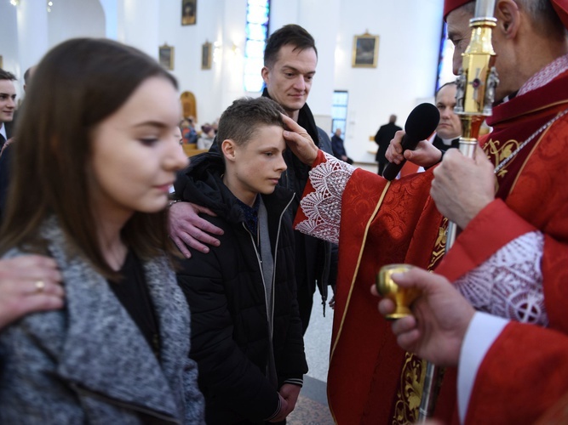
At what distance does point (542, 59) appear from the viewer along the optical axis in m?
1.27

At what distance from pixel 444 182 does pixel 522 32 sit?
1.65ft

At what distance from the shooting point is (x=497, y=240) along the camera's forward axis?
103 cm

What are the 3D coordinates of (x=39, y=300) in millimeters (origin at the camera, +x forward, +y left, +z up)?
(725, 390, -141)

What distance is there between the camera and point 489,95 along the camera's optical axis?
42.4 inches

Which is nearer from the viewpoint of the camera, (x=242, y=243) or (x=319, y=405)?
(x=242, y=243)

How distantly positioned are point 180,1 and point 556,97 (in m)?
17.6

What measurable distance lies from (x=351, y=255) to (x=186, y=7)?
55.7 ft

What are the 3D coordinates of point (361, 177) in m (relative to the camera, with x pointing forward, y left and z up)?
(1.83, -0.31, 0.14)

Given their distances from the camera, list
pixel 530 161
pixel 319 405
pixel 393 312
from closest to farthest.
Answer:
1. pixel 393 312
2. pixel 530 161
3. pixel 319 405

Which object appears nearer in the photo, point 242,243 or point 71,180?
point 71,180

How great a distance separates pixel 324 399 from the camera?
2758 mm

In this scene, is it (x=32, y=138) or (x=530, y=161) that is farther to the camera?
(x=530, y=161)

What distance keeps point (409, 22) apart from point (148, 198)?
17.0m

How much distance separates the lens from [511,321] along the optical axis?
95cm

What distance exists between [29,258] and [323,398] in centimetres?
237

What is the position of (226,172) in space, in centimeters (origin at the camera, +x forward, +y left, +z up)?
(180, 22, 16)

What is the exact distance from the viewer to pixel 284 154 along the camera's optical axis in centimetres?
229

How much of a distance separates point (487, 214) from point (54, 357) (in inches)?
36.3

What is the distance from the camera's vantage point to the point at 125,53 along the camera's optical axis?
0.87 m

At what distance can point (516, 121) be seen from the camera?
1.35 metres

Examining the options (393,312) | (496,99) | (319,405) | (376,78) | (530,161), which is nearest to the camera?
(393,312)

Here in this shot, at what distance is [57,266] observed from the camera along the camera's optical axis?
784 millimetres
